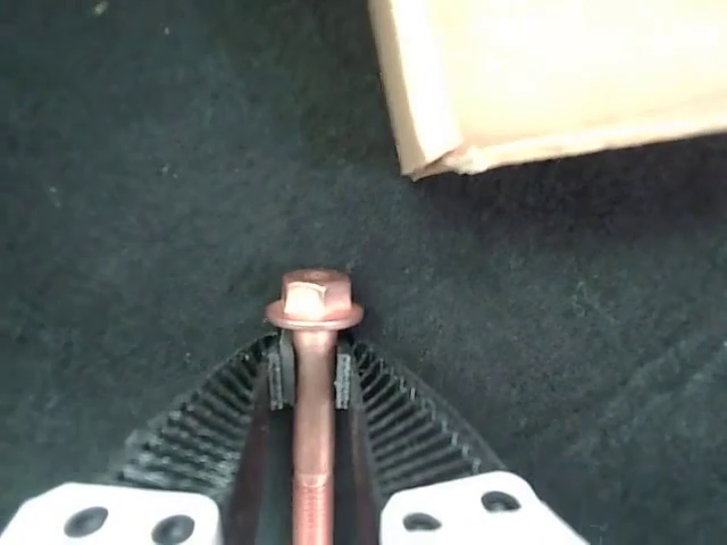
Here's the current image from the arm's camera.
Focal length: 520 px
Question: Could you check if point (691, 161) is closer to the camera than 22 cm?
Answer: Yes.

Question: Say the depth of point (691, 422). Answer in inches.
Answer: Point (691, 422) lies at roughly 4.9 in from the camera.

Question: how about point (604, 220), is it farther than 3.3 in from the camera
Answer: Yes.

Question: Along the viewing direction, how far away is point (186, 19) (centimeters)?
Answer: From the viewpoint of this photo, point (186, 19) is 10.9 cm away.

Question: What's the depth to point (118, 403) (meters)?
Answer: Point (118, 403) is at a depth of 0.128 m.

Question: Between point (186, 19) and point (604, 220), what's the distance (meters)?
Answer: Going straight from point (186, 19) to point (604, 220) covers 0.101 m.

